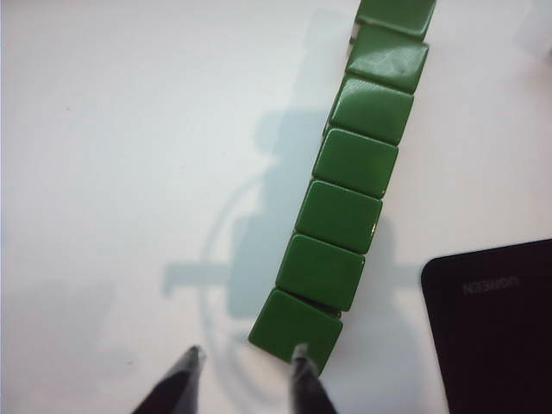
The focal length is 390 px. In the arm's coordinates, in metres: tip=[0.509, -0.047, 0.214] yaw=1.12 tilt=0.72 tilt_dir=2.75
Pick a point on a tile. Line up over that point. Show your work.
Tile: at (288, 323)
Where the gripper would land: (274, 324)
Offset right in the picture: about 0.008 m
Offset up in the picture: about 0.000 m
Picture right, in the arm's axes = (cos(yaw), sin(yaw)) = (cos(1.12), sin(1.12)) = (0.436, 0.900)
Picture up, in the arm's axes = (-sin(yaw), cos(yaw)) = (-0.900, 0.436)
Move = offset right * picture right + offset up * picture up = 0.008 * (0.436, 0.900) + 0.000 * (-0.900, 0.436) = (0.003, 0.007) m
Target = tip + move = (0.509, -0.047) + (0.003, 0.007) = (0.512, -0.040) m
Length of the move = sqrt(0.003^2 + 0.007^2) = 0.008 m
Lined up before the move (within 0.02 m)? 0.008 < 0.02, so yes
